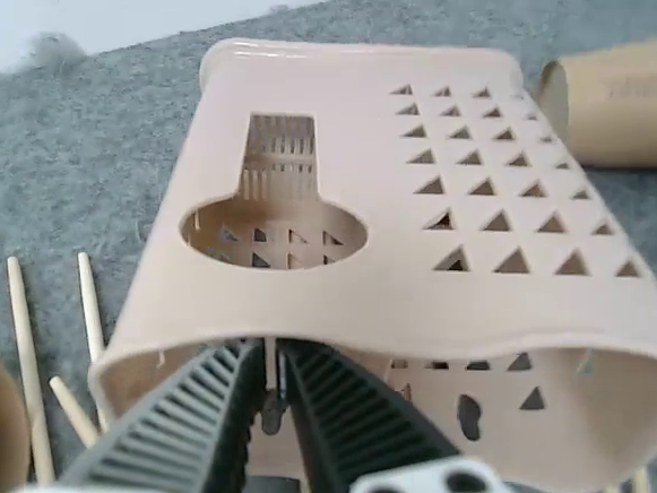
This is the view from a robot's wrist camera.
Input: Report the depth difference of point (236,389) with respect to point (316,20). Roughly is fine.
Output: about -271 millimetres
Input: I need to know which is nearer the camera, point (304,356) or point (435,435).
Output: point (435,435)
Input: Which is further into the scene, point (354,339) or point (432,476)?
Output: point (354,339)
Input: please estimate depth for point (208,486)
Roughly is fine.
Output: about 78 millimetres
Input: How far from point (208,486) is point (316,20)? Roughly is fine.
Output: about 355 millimetres
